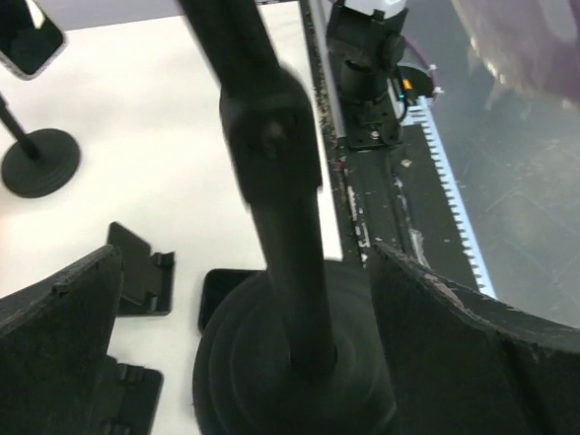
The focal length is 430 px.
Robot, how far forward along the approach axis is the phone located at [3, 18] from your fingertips? [cm] Format: JSON
Answer: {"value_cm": 29.6}
Is the phone located at [3, 18] on the left or right of the gripper as seen in the photo? Format: JSON
Answer: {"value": "left"}
